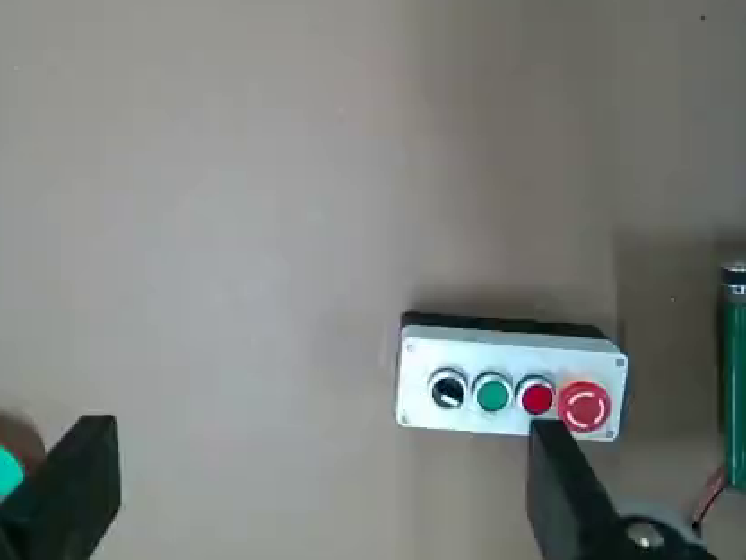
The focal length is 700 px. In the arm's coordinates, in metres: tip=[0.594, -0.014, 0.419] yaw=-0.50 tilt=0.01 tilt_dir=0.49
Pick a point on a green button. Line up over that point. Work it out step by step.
Green button: pixel (492, 395)
Where the gripper would land: (360, 206)
Gap right in the picture ≈ 0.099 m
Gap up in the picture ≈ -0.133 m
Picture right, in the arm's axes = (cos(yaw), sin(yaw)) = (cos(-0.50), sin(-0.50)) = (0.878, -0.479)
Picture up, in the arm's axes = (-sin(yaw), cos(yaw)) = (0.479, 0.878)
Move = gap right × picture right + gap up × picture up = 0.099 × (0.878, -0.479) + (-0.133) × (0.479, 0.878) = (0.023, -0.164) m
New position = tip + move = (0.594, -0.014) + (0.023, -0.164) = (0.617, -0.178) m
Length of the move = √(0.023² + (-0.164)²) = 0.166 m
Lined up before moving (within 0.02 m)? 0.166 ≥ 0.02, so no
